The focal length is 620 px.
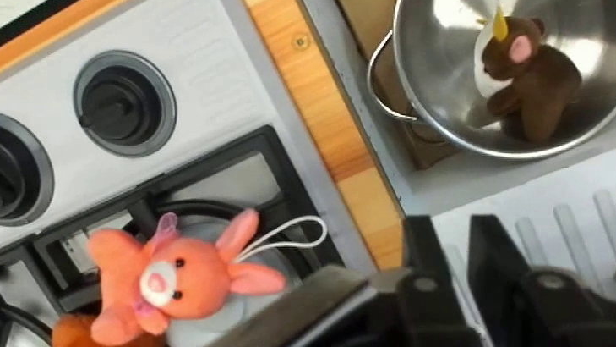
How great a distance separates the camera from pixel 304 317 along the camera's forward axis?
4.62 inches

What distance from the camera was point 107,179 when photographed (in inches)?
11.95

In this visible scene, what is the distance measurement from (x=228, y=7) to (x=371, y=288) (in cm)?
17.8

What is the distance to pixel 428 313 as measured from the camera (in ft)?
0.356

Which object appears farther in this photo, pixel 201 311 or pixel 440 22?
pixel 440 22

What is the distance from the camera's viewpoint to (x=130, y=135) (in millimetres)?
284

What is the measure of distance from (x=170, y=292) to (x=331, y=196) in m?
0.082

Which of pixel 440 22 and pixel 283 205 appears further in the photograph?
pixel 440 22

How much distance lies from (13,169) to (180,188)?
7.9 cm

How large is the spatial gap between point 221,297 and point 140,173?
0.244ft

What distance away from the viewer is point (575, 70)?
0.978ft

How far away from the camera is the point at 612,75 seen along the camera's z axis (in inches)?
11.53

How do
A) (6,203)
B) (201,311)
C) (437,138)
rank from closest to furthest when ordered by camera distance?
(201,311) < (6,203) < (437,138)

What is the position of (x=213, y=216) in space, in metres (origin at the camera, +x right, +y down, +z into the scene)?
(-0.042, 0.019, 0.282)

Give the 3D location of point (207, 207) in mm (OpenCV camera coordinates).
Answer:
(-44, 15, 280)

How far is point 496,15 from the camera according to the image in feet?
0.965

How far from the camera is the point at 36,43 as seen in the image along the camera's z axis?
0.301 metres

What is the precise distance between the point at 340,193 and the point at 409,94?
0.057m

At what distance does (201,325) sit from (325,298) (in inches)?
7.85

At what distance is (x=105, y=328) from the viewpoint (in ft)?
0.876

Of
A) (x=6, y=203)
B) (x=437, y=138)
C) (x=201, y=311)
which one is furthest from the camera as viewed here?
(x=437, y=138)

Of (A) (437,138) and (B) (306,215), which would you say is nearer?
(B) (306,215)

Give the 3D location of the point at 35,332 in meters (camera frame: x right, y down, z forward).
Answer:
(-0.138, 0.081, 0.327)
